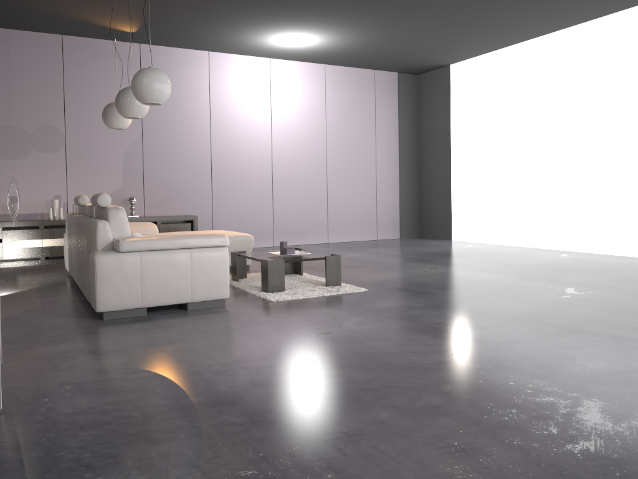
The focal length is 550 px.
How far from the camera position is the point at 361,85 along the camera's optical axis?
31.4ft

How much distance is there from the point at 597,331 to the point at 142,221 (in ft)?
19.3

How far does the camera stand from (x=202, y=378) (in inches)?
97.7

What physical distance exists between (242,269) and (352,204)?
4.43 m

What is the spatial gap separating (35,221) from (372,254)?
4.31 meters

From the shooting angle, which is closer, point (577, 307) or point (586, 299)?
point (577, 307)

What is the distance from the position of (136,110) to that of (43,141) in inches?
116

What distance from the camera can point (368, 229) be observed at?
31.8ft

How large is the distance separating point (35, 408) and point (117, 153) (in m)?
6.00

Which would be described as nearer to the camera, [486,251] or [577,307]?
[577,307]

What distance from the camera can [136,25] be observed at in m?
7.00

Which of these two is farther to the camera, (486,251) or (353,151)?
(353,151)

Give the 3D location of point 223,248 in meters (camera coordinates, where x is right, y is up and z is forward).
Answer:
(-0.70, -0.27, 4.07)

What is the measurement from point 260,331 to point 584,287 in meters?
2.92

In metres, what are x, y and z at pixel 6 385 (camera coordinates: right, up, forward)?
(-1.37, -0.76, 2.43)

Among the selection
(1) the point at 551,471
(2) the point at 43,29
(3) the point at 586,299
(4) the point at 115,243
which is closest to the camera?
(1) the point at 551,471

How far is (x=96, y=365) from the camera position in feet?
8.88

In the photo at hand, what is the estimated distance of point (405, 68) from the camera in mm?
9621

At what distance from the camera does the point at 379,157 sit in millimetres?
9785

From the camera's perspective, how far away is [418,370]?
254 centimetres

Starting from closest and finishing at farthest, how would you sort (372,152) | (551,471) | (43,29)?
(551,471)
(43,29)
(372,152)

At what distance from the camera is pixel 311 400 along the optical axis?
2.19 meters

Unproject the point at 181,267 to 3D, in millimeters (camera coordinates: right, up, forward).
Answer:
(-971, -393, 3901)
